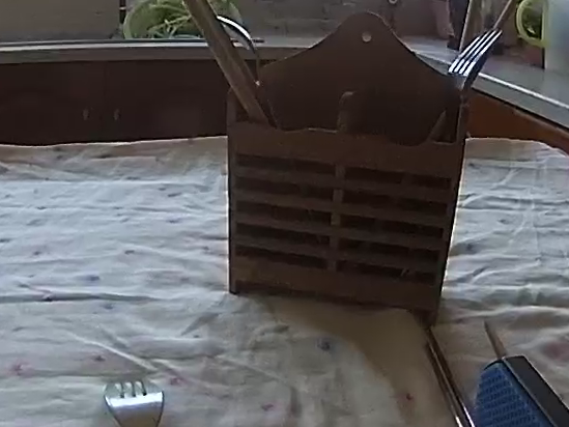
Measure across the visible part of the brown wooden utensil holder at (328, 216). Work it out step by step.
Physical size: about 14.3 cm
Edges: (229, 207), (454, 215)
Size in the image = sqrt((454 - 229)^2 + (215 - 207)^2) = 225 px
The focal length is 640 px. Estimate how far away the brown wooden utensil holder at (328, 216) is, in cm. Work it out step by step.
Depth = focal length * physical size / size in the image = 640 * 14.3 / 225 = 40.7 cm
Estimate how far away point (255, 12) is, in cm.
179.0
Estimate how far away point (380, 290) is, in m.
0.40
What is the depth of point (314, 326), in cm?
38.2
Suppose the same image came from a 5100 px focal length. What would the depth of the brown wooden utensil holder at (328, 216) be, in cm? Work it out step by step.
Depth = focal length * physical size / size in the image = 5100 * 14.3 / 225 = 324.1 cm
